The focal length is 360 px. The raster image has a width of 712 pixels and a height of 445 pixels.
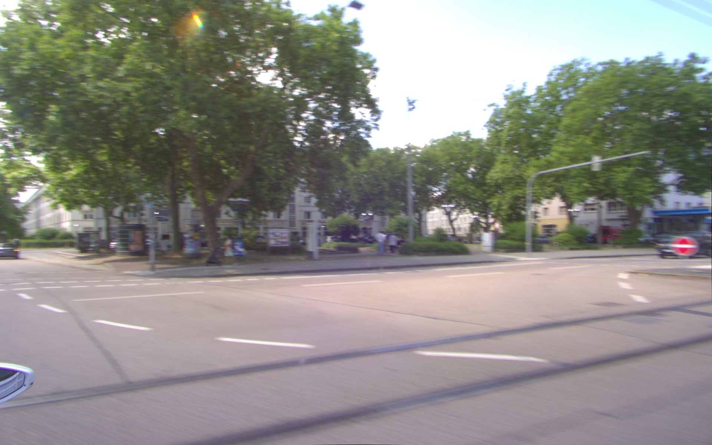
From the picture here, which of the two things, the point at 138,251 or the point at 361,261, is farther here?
the point at 138,251

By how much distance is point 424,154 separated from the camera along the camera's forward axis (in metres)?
59.1

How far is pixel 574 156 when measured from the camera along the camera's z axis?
3865 centimetres

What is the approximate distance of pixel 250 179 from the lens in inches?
1226

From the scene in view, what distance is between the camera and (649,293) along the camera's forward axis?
915cm

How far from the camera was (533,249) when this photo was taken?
30.9 m

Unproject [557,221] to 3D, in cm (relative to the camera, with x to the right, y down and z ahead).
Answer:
(3873, -142, 7022)

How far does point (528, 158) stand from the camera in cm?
4927

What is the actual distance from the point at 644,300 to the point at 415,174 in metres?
50.5

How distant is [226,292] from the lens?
9.97 metres

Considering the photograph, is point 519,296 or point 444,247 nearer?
point 519,296

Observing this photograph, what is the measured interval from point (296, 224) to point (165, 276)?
6166 cm

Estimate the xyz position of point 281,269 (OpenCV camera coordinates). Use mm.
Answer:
(-3475, 1818, 16944)

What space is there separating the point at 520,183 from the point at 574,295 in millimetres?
50673

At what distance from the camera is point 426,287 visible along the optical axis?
35.6 ft

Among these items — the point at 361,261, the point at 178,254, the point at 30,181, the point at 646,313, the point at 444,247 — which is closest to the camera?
the point at 646,313

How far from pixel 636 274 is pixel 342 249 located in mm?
21948

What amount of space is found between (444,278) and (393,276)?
6.66 feet

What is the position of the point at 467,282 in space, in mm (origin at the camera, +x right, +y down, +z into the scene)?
(3663, 1698, 12024)

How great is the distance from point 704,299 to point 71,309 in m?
13.8

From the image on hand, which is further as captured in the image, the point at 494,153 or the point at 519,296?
the point at 494,153

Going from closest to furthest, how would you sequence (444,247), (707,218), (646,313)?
(646,313), (444,247), (707,218)

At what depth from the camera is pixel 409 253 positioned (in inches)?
1068
